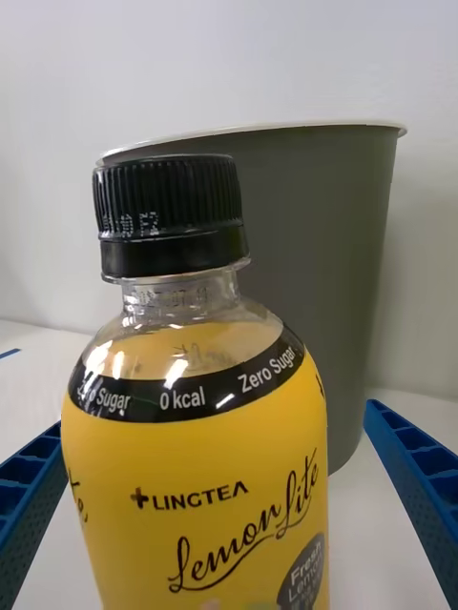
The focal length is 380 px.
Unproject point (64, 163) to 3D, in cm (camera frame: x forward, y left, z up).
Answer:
(49.7, 21.8, 19.1)

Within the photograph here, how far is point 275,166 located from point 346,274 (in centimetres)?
7.9

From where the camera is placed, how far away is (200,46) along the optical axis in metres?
0.355

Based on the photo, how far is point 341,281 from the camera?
0.724 feet

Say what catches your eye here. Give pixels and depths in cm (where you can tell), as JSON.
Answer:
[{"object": "bottle", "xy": [200, 448]}, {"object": "gray bin", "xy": [334, 287], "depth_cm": 22.0}]

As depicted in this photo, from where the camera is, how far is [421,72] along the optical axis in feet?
0.916

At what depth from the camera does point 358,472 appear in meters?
0.266

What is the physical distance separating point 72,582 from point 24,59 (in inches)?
22.08

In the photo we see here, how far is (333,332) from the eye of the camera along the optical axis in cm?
23.0

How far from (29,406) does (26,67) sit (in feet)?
1.381

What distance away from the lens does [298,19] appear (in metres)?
0.307

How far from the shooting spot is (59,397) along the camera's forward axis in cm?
41.4

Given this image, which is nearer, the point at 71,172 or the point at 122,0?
the point at 122,0

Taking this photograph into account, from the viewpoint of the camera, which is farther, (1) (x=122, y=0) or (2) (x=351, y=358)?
(1) (x=122, y=0)

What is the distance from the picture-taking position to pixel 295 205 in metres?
0.192

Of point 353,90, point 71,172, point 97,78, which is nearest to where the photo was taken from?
point 353,90

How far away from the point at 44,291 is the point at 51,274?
0.139ft

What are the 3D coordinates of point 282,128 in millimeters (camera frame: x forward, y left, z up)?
(174, -26, 83)
